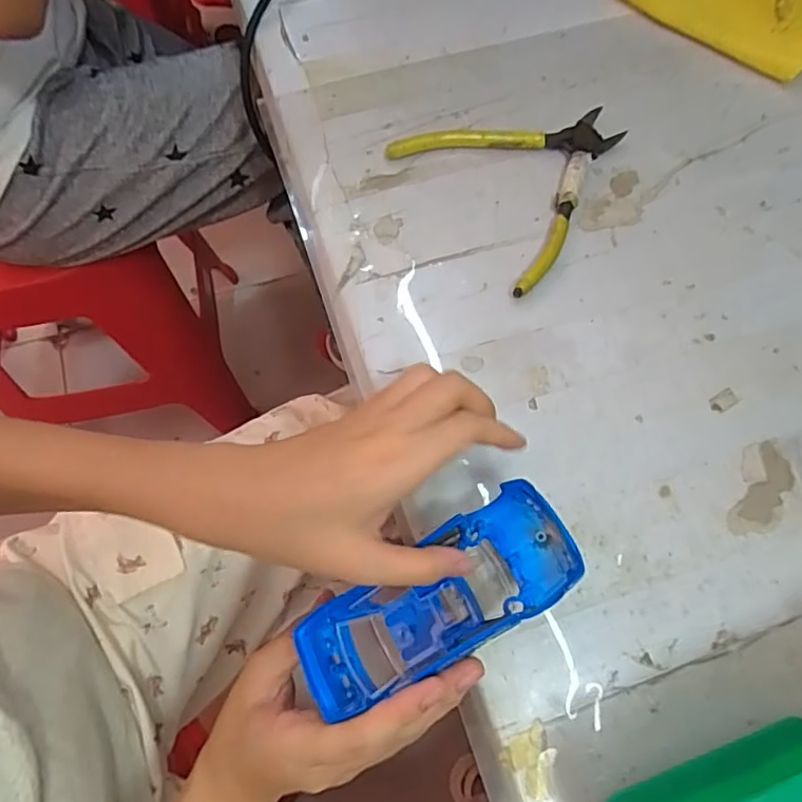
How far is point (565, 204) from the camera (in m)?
0.38
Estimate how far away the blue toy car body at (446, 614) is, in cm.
28.3
